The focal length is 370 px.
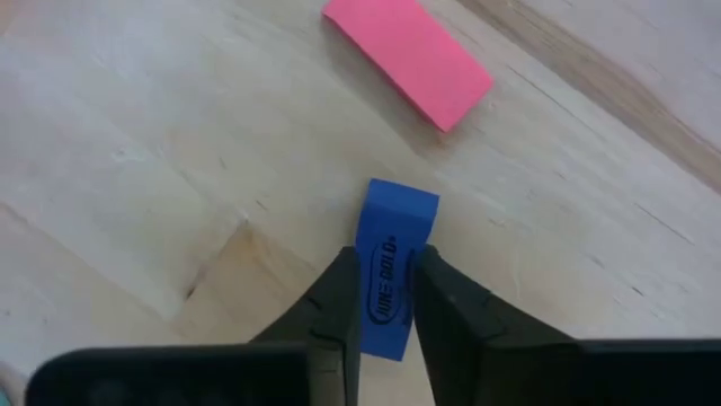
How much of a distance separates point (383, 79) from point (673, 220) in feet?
0.266

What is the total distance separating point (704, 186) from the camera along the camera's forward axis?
0.090 meters

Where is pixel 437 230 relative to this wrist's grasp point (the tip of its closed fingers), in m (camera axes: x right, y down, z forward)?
(0.010, -0.011, -0.014)

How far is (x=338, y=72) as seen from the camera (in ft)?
0.297

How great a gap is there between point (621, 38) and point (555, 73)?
1.7cm

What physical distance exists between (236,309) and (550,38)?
10.6cm

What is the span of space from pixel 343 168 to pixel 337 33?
0.033m

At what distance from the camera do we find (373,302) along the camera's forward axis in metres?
0.096

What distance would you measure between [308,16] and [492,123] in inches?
2.05

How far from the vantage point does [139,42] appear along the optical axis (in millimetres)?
91

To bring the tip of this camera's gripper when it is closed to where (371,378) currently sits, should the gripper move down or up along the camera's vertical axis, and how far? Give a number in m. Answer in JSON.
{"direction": "down", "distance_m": 0.031}

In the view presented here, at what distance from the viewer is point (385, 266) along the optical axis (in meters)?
0.094

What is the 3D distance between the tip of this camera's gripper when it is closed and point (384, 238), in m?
0.019

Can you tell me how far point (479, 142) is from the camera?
0.091 m

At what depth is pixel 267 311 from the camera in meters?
0.101

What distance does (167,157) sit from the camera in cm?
9.6

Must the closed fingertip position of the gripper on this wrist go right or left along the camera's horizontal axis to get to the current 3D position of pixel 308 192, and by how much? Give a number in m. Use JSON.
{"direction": "left", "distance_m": 0.024}

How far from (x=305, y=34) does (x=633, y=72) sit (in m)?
0.080

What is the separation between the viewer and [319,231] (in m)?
0.097

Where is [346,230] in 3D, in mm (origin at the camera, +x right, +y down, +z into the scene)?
(-3, 8, 96)

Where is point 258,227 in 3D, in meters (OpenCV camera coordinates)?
(-0.027, 0.007, 0.097)

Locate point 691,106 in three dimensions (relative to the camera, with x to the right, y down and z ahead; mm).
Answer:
(80, -22, 88)
